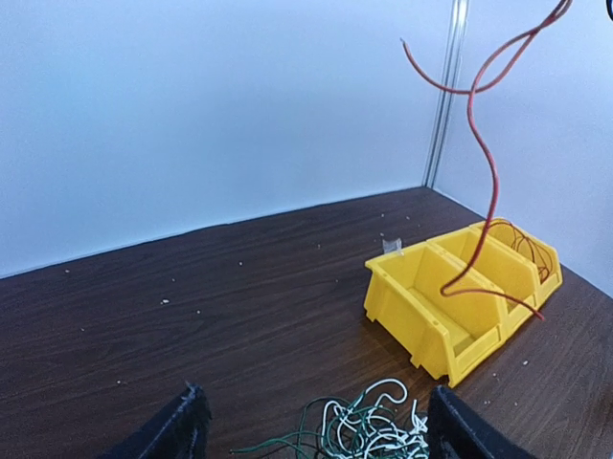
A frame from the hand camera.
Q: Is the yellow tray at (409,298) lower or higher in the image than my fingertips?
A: Higher.
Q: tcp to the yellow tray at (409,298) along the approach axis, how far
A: 0.22 m.
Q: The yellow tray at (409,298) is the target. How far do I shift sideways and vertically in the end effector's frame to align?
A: Right by 0.10 m and down by 0.11 m.
